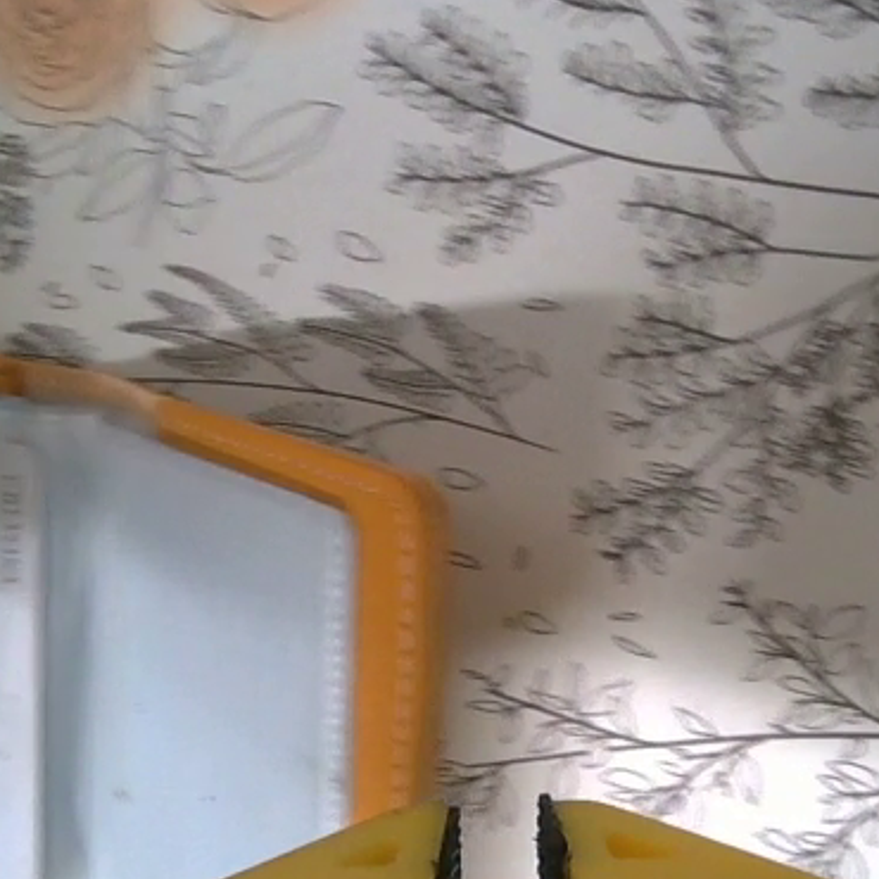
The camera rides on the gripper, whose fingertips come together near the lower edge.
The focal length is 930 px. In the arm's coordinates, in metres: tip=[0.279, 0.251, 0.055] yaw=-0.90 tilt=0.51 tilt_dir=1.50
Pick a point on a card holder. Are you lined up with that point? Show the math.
Card holder: pixel (115, 640)
Spot straight below the gripper: (609, 712)
Gap right in the picture ≈ -0.076 m
Gap up in the picture ≈ 0.007 m
Picture right, in the arm's axes = (cos(yaw), sin(yaw)) = (cos(-0.90), sin(-0.90)) = (0.622, -0.783)
Picture up, in the arm's axes = (-sin(yaw), cos(yaw)) = (0.783, 0.622)
Move = gap right × picture right + gap up × picture up = -0.076 × (0.622, -0.783) + 0.007 × (0.783, 0.622) = (-0.042, 0.064) m
Goal = tip + move = (0.279, 0.251) + (-0.042, 0.064) = (0.237, 0.315) m
Length of the move = √((-0.042)² + 0.064²) = 0.077 m
Lined up (within 0.02 m)? 0.077 ≥ 0.02, so no
